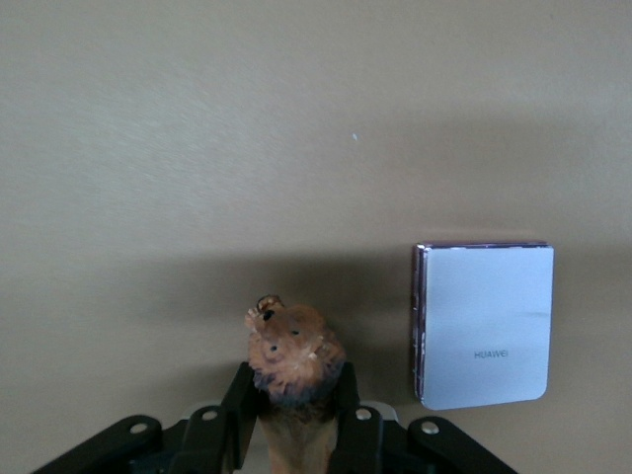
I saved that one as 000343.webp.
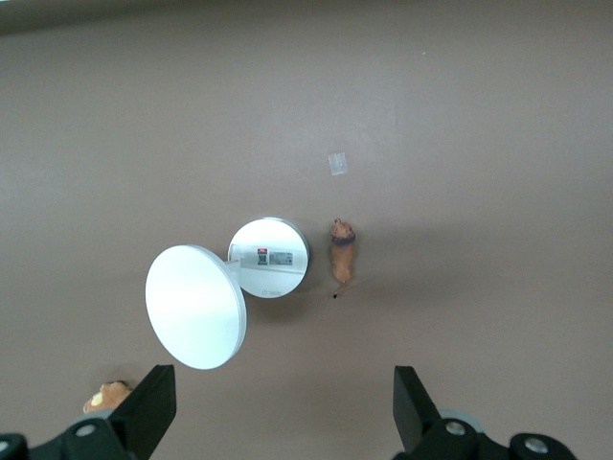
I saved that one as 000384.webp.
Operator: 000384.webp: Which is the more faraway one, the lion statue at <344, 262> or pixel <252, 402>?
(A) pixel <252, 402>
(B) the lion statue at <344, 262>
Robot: (A)
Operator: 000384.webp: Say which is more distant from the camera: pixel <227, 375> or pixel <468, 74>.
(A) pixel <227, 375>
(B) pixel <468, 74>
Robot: (A)
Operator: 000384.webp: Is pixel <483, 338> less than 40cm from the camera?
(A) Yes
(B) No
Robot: (B)
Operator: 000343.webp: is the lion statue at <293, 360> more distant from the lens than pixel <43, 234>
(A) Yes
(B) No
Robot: (B)
